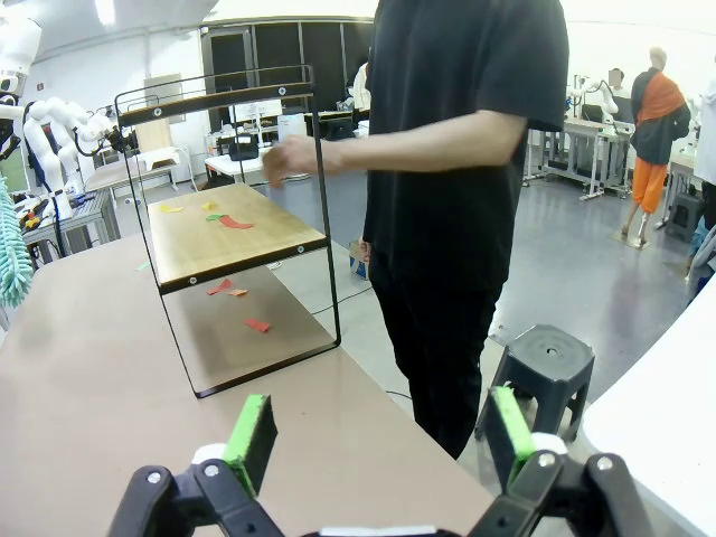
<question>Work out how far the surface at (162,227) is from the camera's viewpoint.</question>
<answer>0.576 metres</answer>
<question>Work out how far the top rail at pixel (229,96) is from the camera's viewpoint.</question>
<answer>0.365 metres</answer>
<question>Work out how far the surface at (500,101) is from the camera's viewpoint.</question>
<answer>0.492 metres</answer>
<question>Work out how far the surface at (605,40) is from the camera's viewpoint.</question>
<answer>4.239 metres</answer>
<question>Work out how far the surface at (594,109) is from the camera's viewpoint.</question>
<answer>4.017 metres</answer>
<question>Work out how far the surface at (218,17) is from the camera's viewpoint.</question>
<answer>4.840 metres</answer>
